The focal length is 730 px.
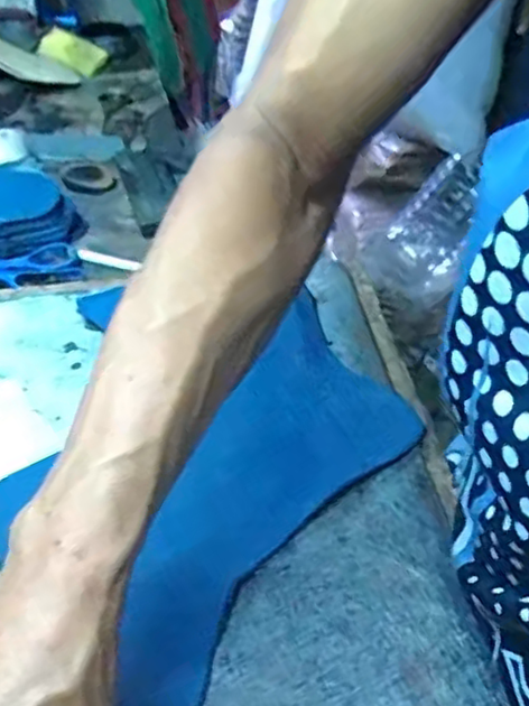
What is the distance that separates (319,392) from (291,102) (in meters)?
0.25

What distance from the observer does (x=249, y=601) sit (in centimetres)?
41.3

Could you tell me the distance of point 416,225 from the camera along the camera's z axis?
2.102ft

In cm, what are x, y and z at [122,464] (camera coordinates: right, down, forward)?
(-5.9, 4.7, 30.1)

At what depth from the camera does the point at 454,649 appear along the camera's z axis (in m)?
0.40

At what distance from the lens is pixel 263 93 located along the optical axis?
344mm

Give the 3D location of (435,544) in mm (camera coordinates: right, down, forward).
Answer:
(106, 119, 447)

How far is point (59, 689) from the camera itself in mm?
267

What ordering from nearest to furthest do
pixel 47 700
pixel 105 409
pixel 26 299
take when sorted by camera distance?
pixel 47 700 → pixel 105 409 → pixel 26 299

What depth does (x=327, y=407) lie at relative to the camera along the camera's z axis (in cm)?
52.1

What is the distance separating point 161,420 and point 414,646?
8.08 inches

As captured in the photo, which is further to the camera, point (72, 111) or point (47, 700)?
point (72, 111)

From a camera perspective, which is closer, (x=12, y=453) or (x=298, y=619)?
(x=298, y=619)

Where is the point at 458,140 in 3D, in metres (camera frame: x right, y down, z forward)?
(0.159, -0.172, 0.629)

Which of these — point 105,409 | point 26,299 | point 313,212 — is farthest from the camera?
point 26,299

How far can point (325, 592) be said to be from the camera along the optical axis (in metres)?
0.42

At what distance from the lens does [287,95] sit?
12.91 inches

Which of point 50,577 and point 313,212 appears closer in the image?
point 50,577

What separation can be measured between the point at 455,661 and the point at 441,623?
0.02 m

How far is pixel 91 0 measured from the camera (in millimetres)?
1214

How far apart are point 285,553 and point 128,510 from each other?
0.535 feet

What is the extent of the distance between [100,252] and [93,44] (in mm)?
550

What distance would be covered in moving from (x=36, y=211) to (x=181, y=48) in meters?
0.55
